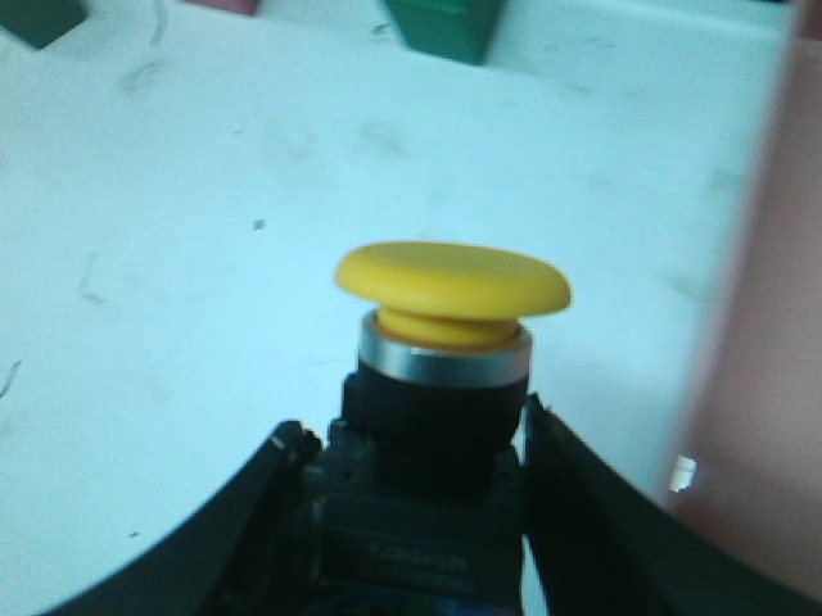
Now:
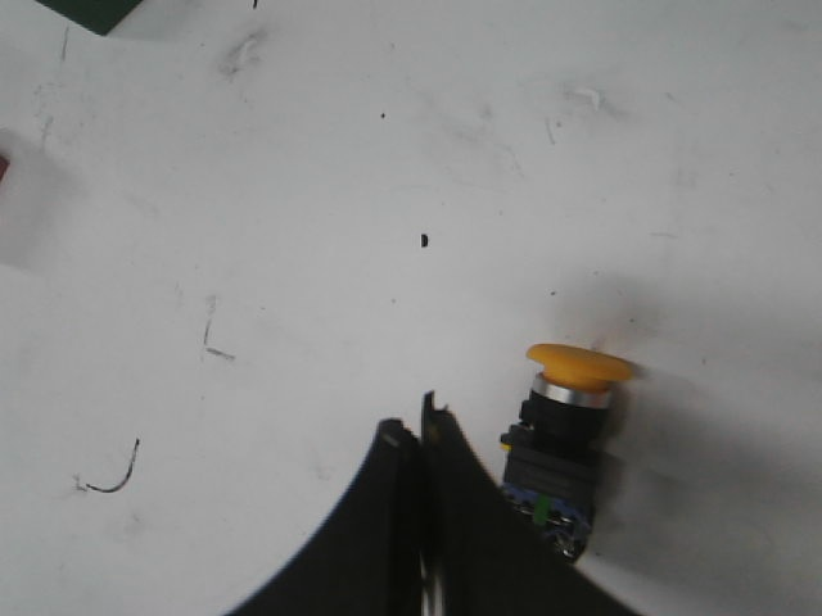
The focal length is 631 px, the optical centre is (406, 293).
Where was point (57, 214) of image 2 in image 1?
out of view
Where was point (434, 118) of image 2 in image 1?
[276, 138]
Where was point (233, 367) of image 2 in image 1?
[101, 310]
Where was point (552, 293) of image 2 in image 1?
hidden
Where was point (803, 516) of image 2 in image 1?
hidden
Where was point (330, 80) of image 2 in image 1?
[205, 102]
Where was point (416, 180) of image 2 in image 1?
[258, 180]
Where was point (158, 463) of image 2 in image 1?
[31, 383]
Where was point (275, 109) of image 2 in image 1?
[162, 119]
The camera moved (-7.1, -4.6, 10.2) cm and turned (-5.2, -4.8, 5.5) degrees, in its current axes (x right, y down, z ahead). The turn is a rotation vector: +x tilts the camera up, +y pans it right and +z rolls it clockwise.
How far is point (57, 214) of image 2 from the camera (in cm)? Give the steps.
Match in image 1: out of view, so can't triangulate
Estimated depth ≈ 35.2 cm
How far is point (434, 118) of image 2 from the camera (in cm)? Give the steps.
Match in image 1: (276, 138)
Lens distortion: small
Corrected for the turn = (276, 138) rotated by (5.2, 4.8, -5.5) degrees = (311, 90)
Disparity in x = 311 - 434 = -123 px
Pixels from centre = 311 - 406 = -95 px
Depth = (focal length × move right - pixels from centre × move ahead) / disparity = (631 × (-7.1) - (-95) × 10.2) / (-123) = (-4480.1 - (-969)) / (-123) = -3511.1 / (-123) = 28.5 cm
